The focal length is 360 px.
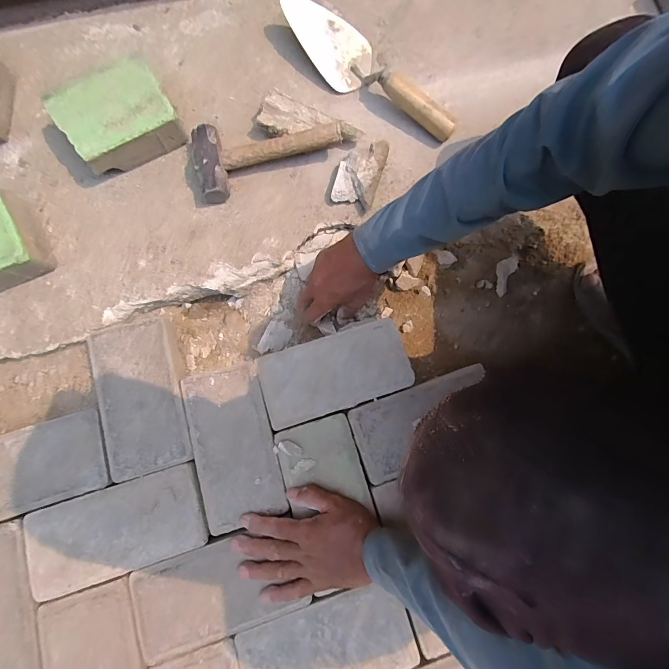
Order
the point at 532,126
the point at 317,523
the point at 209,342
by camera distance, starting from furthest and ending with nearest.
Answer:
1. the point at 209,342
2. the point at 317,523
3. the point at 532,126

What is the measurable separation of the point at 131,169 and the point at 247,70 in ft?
0.769

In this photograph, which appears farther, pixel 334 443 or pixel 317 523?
pixel 334 443

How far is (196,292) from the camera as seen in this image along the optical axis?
0.554m

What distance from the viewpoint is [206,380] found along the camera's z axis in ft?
1.656

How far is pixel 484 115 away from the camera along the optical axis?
585 millimetres

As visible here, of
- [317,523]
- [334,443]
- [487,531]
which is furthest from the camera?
[334,443]

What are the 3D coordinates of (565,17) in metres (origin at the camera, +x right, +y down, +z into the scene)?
(0.395, -0.544, 0.625)

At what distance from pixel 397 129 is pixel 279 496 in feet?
1.871

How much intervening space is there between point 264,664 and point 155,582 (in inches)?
6.51

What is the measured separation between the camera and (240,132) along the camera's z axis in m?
0.558

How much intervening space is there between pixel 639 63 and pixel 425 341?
1.317 ft

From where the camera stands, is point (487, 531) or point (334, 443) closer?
point (487, 531)

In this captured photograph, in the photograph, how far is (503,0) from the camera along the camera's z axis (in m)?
0.614

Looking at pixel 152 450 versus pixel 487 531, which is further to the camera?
pixel 152 450

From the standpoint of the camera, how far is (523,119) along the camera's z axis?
1.019 ft

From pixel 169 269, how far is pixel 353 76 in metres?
0.409

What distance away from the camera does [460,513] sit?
0.158m

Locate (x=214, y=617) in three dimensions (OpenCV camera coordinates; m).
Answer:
(-0.148, 0.348, 0.448)

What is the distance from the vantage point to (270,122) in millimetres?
530

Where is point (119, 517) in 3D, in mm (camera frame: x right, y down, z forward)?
(-273, 232, 462)

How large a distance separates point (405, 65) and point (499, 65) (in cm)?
16.5

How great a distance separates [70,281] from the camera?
521mm
